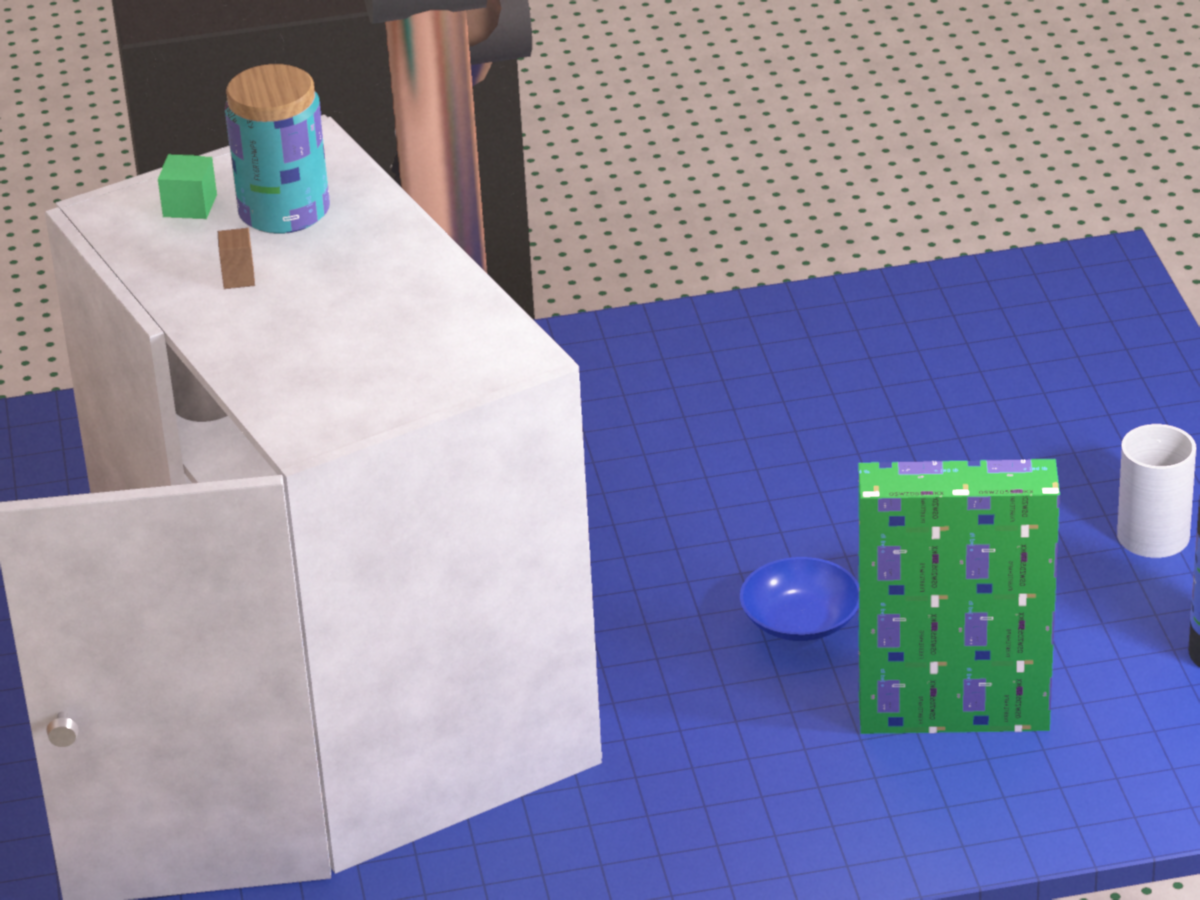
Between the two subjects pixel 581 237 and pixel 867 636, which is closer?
pixel 867 636

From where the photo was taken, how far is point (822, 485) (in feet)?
12.289

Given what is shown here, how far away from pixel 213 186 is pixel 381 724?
0.538 metres

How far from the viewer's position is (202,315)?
3235 millimetres

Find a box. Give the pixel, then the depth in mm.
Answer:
[956, 595], 3328 mm

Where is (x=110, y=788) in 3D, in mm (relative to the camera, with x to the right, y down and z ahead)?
(-436, 302, 3213)

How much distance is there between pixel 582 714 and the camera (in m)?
3.371

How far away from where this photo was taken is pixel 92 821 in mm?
3234

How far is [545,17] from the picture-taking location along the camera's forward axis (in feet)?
20.023

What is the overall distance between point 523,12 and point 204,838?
892 mm

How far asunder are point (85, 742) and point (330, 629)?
9.50 inches

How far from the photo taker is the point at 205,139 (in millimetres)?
4832

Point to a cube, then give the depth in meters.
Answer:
(187, 186), 3.341 meters

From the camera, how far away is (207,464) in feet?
10.846

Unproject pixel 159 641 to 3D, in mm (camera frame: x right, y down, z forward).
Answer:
(-381, 166, 3118)

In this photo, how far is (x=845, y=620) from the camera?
3.522 meters

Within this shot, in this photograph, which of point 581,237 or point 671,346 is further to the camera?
point 581,237

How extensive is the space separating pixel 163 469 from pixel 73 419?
606mm
